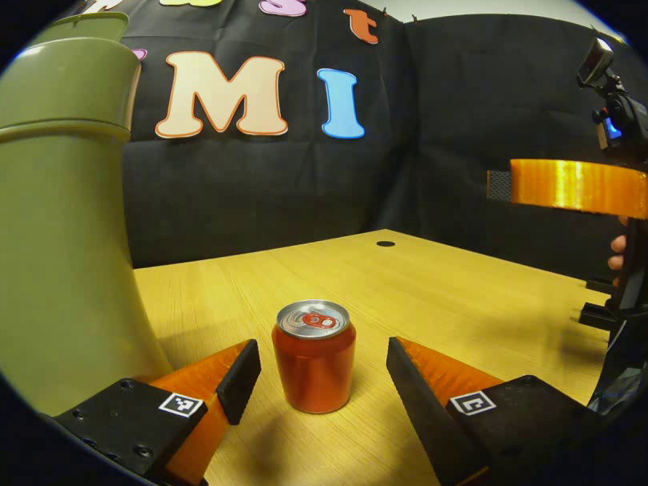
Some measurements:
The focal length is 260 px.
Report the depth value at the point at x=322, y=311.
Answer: 15.6 cm
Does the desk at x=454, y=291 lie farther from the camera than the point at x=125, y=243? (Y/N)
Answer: Y
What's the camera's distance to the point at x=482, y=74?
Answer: 65.5 cm
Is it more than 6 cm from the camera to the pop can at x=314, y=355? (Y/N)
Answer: Y
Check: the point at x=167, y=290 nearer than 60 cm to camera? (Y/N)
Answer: Y
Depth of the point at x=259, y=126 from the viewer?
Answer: 60.0 cm
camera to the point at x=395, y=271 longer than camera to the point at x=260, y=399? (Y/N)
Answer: Y
